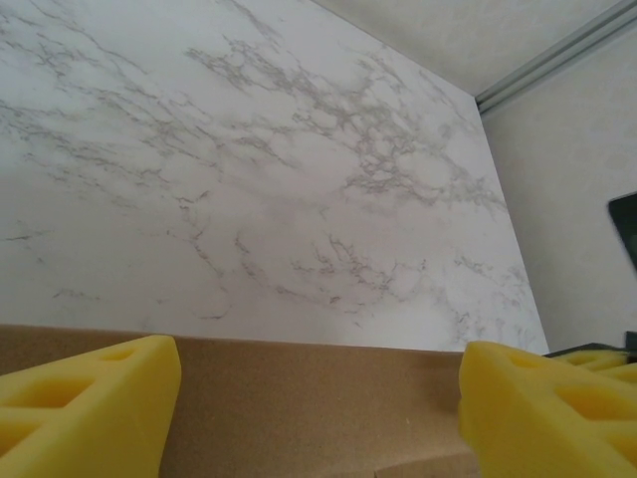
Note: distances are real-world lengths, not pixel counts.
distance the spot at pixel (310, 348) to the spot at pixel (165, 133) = 0.245 metres
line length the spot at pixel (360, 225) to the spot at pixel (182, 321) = 0.215 metres
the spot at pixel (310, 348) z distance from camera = 0.133 metres
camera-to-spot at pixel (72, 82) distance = 0.277 metres
